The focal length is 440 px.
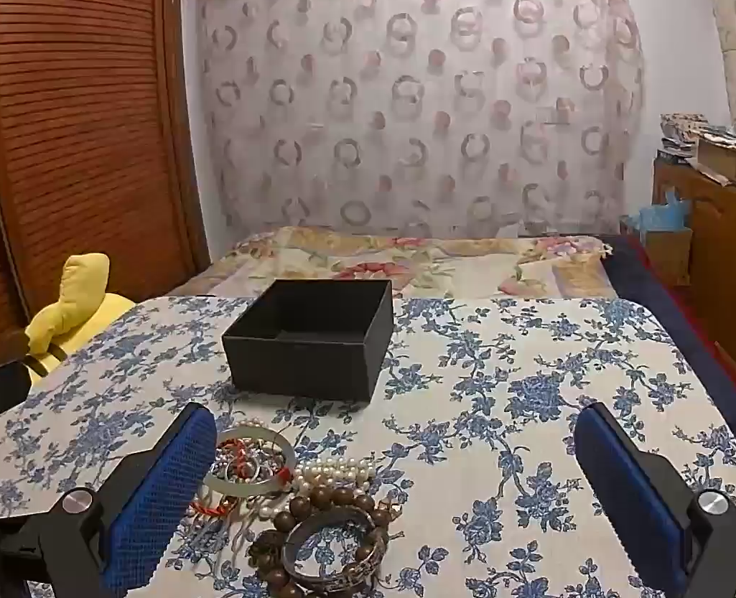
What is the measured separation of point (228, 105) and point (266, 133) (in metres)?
0.287

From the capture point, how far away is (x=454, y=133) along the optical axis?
2.059 metres

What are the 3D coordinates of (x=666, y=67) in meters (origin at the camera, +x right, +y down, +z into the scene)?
(1.518, -1.190, 1.655)

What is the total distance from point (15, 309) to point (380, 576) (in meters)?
1.006

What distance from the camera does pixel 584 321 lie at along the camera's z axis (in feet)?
1.447

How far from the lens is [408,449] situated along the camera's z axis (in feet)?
1.011

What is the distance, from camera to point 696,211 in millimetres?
1493

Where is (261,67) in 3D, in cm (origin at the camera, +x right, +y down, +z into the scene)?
(-58.4, -121.5, 207.1)

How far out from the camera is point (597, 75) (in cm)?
175.6

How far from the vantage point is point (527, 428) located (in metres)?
0.310

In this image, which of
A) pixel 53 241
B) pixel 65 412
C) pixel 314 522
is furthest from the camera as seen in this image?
pixel 53 241

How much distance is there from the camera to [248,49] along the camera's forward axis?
6.680ft

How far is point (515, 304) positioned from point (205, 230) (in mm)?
2238

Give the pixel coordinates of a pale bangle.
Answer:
(249, 460)

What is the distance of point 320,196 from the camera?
7.596ft

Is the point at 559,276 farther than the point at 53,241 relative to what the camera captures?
Yes

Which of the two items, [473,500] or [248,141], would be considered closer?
[473,500]

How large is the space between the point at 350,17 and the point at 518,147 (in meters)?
1.079
